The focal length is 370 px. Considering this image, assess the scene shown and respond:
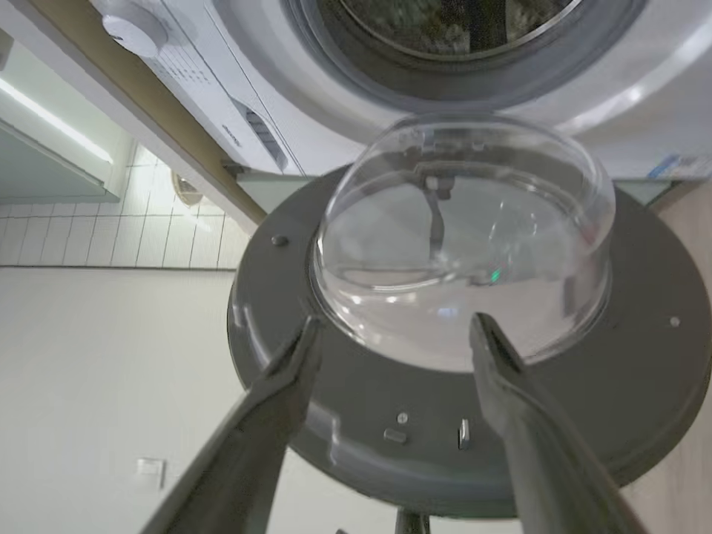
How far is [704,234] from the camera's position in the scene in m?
0.61

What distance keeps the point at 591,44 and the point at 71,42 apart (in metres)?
0.55

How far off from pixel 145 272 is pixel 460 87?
1.23m

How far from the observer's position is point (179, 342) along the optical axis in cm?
123.7

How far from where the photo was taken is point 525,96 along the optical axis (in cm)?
44.9

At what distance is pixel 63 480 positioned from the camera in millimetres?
1253

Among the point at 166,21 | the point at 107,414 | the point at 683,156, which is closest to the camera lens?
the point at 166,21

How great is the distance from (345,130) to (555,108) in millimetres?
291

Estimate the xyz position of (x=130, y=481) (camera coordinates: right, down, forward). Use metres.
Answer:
(-0.726, 0.692, 1.209)

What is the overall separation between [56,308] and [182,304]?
18.81 inches

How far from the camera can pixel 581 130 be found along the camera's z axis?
19.01 inches

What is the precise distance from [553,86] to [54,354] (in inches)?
64.03

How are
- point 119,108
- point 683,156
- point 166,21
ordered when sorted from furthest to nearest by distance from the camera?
point 683,156 > point 119,108 > point 166,21

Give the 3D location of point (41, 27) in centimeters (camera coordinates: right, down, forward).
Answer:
(-30.5, -23.3, 36.1)

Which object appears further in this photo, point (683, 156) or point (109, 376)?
point (109, 376)

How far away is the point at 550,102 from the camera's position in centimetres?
45.7

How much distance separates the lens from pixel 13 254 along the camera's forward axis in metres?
1.42

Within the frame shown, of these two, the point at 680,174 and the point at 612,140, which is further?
the point at 680,174

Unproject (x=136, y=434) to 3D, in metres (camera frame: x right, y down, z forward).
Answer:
(-0.694, 0.533, 1.197)

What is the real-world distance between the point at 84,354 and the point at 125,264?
1.061ft

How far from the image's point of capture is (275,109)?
49.1 cm

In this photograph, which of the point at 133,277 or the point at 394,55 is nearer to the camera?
the point at 394,55

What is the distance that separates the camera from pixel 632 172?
57.9cm
